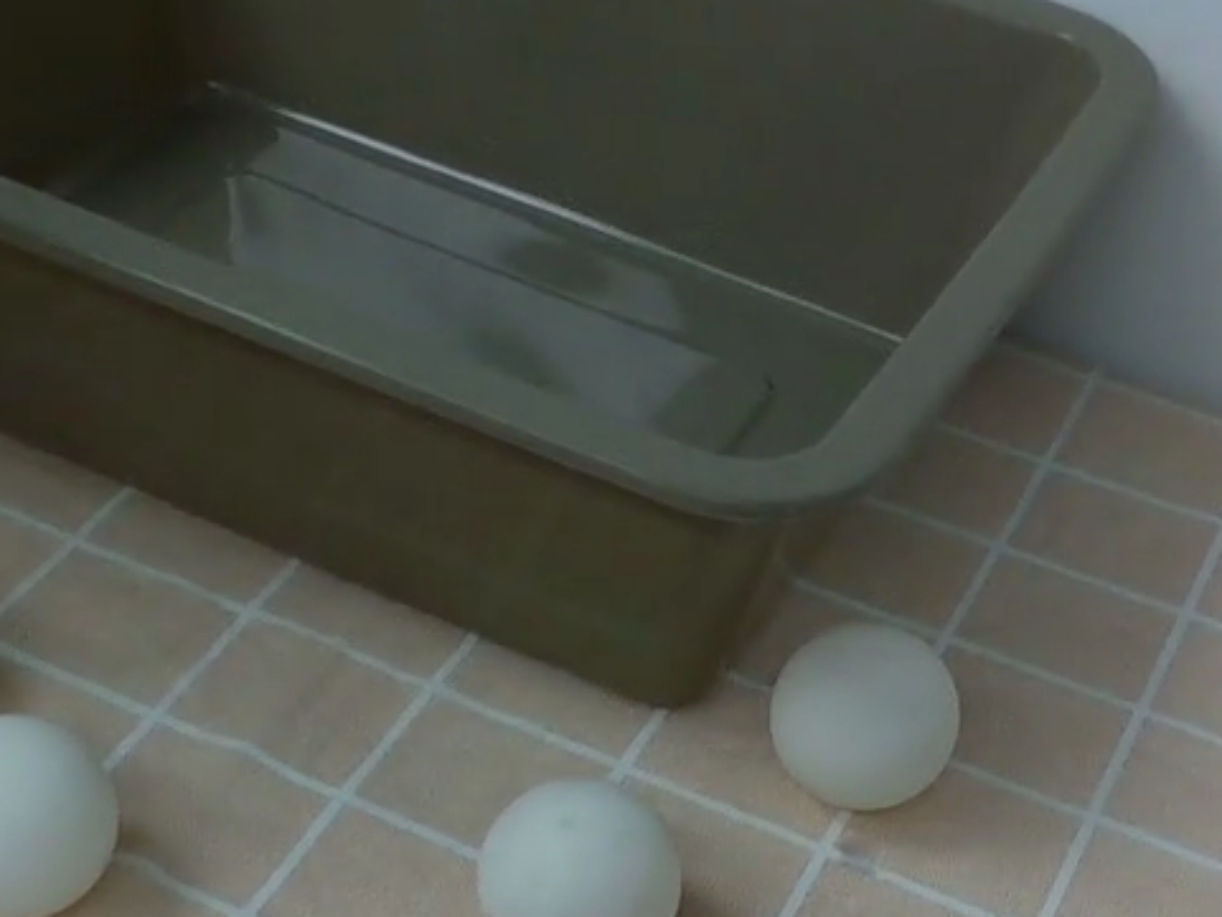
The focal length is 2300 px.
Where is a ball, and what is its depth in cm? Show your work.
Pixel: (583, 854)
Endpoints: (478, 881), (679, 881)
Size in pixels = 679 - 478 = 201 px
Actual size: about 3.9 cm
Distance = focal length * actual size / size in pixels = 2300 * 3.9 / 201 = 44.6 cm
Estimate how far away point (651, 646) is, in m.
0.493
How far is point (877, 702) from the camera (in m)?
0.477
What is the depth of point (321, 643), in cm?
52.2
